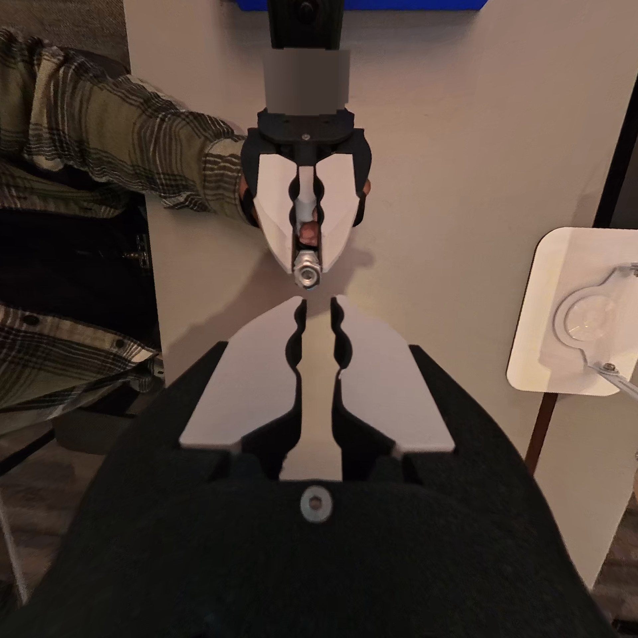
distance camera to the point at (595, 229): 33 cm
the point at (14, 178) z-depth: 28 cm
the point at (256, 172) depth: 18 cm
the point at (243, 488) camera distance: 5 cm
